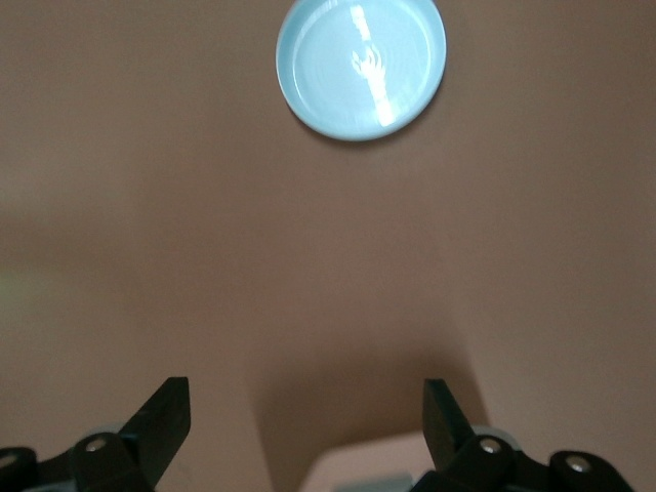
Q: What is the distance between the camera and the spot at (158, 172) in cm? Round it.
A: Roughly 49 cm.
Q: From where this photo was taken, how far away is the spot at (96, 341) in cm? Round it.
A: Roughly 50 cm.
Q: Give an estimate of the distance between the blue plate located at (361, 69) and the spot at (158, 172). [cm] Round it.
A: Roughly 27 cm.
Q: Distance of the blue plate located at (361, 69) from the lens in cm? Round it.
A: Roughly 44 cm.
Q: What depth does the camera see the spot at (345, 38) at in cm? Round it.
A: Roughly 44 cm.
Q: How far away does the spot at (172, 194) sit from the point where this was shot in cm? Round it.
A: Roughly 48 cm.
